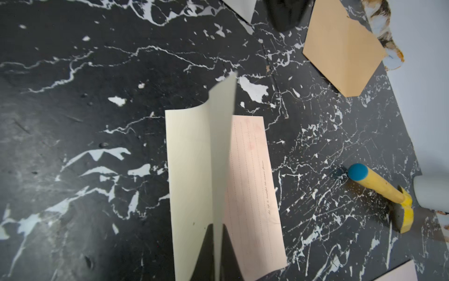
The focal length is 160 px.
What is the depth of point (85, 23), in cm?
11.0
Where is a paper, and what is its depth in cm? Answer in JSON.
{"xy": [345, 51], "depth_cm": 30.1}
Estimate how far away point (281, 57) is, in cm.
20.9
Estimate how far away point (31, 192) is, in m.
0.084
